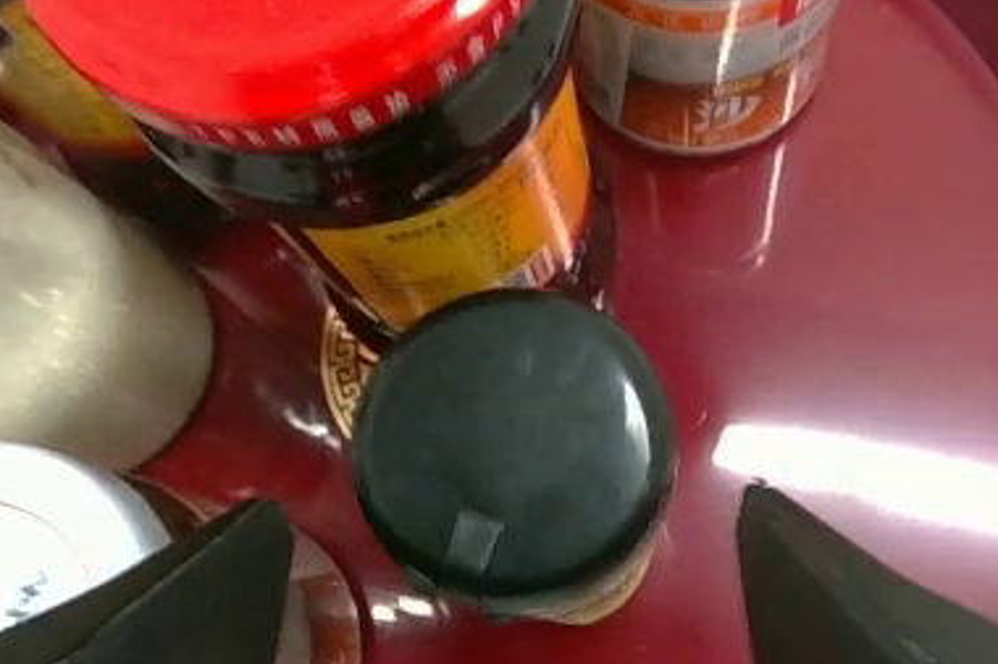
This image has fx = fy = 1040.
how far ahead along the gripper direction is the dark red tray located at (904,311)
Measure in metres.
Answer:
0.082 m
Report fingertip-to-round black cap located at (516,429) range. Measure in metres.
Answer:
0.031 m
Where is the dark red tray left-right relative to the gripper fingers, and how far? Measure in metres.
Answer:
0.087 m to the right
